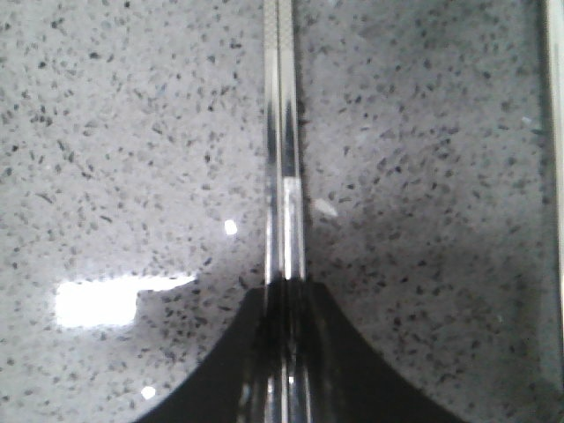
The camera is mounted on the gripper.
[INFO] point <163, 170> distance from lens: 0.127 m
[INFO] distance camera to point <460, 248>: 0.124 m
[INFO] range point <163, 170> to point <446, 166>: 0.081 m
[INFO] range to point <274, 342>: 0.122 m
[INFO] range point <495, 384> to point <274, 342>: 0.064 m
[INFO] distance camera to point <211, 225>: 0.127 m
